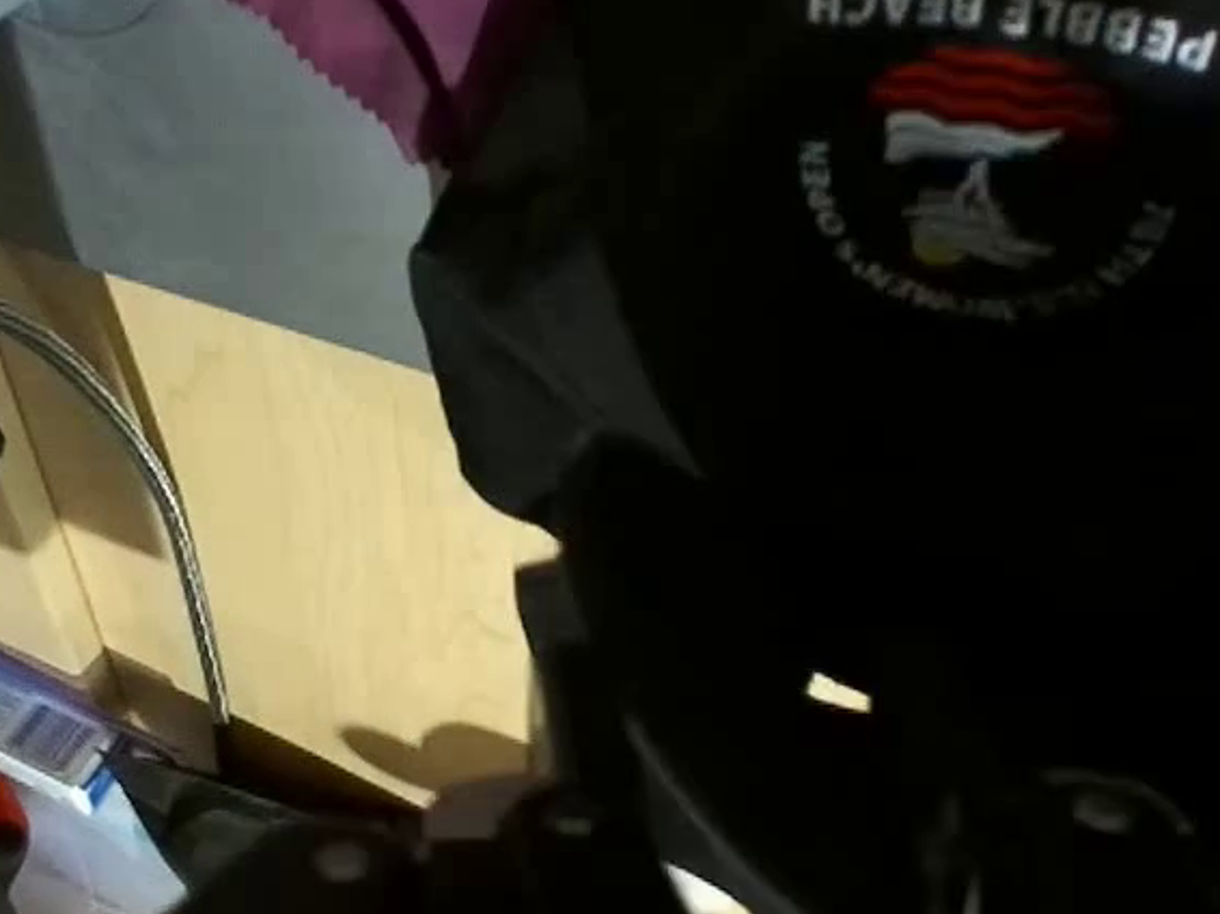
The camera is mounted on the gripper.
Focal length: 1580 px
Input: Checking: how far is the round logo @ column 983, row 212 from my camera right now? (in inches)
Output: Approximately 8.9in.
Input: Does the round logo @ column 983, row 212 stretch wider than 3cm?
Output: Yes.
